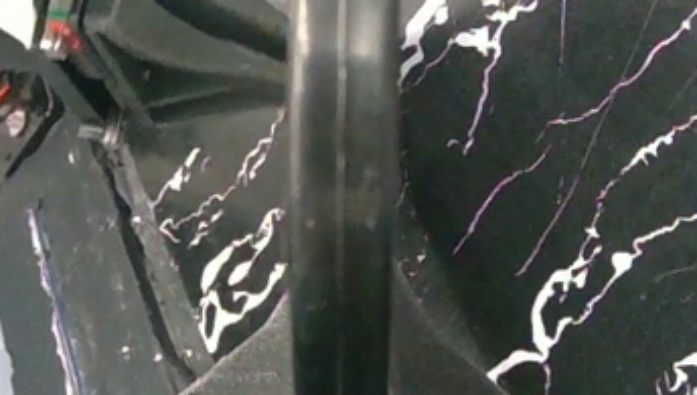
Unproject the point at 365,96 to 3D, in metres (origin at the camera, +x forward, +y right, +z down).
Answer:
(0.065, 0.001, -0.007)

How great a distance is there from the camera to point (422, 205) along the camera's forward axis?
348mm

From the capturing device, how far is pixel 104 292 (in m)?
0.49

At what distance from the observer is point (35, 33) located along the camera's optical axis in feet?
0.96

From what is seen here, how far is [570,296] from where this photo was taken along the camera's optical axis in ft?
0.97

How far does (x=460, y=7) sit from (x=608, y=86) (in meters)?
0.08

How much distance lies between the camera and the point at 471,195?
334 mm

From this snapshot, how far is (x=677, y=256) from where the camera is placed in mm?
274

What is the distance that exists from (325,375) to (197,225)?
38.3 centimetres

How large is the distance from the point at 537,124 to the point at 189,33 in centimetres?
13.3

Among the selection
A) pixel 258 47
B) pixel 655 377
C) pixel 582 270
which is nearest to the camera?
pixel 655 377

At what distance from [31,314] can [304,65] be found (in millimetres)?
509

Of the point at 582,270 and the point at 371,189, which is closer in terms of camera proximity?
the point at 371,189

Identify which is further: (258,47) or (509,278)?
(258,47)

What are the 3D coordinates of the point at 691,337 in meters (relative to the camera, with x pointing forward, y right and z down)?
(0.265, 0.104, 0.042)

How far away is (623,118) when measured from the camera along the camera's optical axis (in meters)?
0.30

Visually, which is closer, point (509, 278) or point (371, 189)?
point (371, 189)

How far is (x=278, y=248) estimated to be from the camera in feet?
1.31

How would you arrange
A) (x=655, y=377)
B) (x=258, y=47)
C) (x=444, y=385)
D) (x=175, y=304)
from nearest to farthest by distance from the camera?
(x=444, y=385) < (x=655, y=377) < (x=258, y=47) < (x=175, y=304)

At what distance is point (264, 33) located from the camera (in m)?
0.35

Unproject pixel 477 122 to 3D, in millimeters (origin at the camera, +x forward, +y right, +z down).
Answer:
(340, 50, -29)

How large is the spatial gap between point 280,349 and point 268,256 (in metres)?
0.30

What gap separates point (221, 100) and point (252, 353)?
0.919 feet
